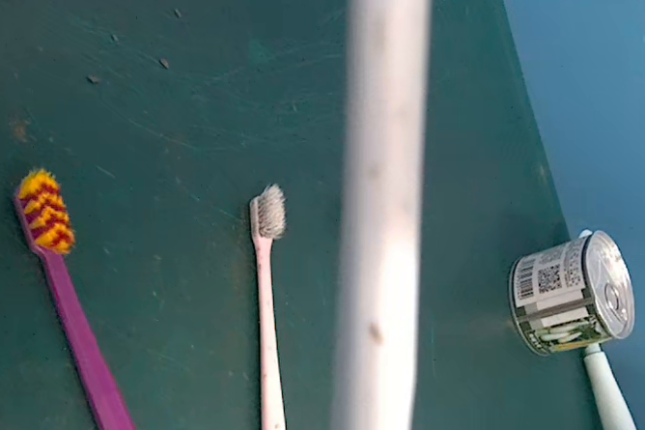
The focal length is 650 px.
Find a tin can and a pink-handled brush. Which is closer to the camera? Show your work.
Tin can: at (571, 284), depth ≈ 44.2 cm
Pink-handled brush: at (37, 200), depth ≈ 22.0 cm
Comparison: 22.0 < 44.2
Closer to the camera: pink-handled brush
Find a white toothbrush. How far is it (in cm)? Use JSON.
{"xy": [268, 208], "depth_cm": 30.1}
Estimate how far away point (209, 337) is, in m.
0.276
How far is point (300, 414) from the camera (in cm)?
30.6
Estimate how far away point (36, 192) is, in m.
0.220
